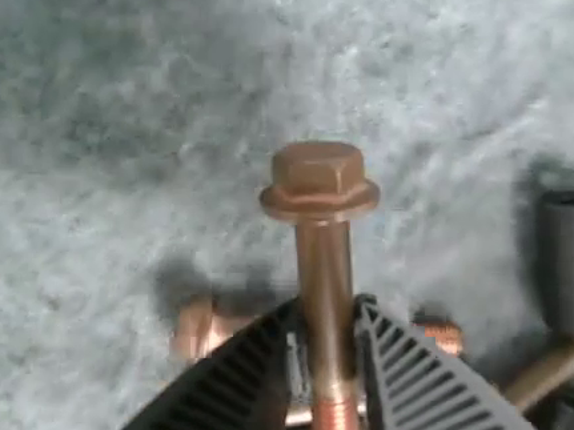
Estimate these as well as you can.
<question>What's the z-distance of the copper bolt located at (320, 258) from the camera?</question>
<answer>11.6 cm</answer>
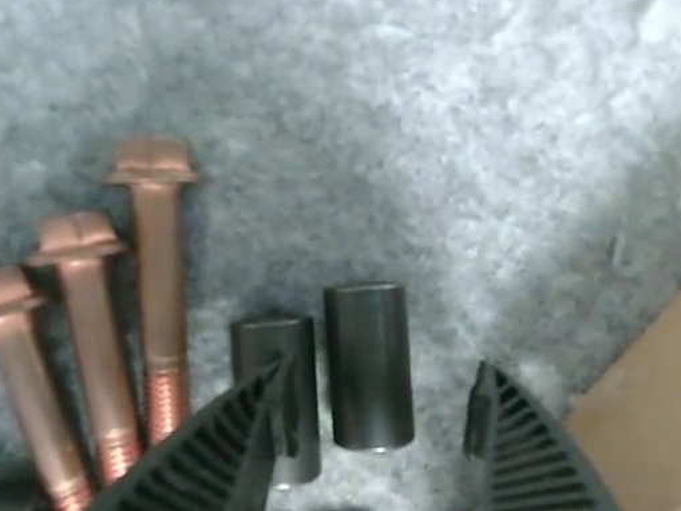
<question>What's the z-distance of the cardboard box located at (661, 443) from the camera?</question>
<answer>12.1 cm</answer>
